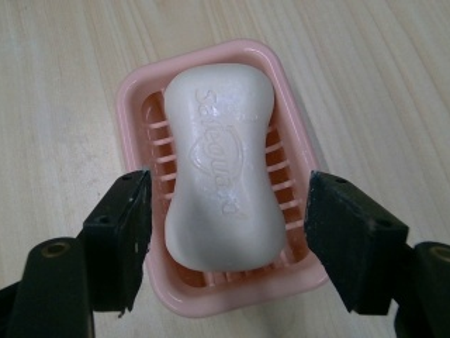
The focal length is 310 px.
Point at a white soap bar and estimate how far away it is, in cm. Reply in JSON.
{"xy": [225, 220], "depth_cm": 11.7}
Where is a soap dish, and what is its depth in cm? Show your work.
Position in the image: (198, 293)
Endpoints: (197, 50), (250, 304)
Apparent size = sqrt((250 - 197)^2 + (304 - 50)^2) = 259 px
Actual size ≈ 11.9 cm
Distance from the camera = focal length * actual size / apparent size = 310 * 11.9 / 259 = 14.2 cm
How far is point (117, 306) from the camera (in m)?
0.072
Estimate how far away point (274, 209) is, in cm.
12.2
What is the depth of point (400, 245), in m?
0.066
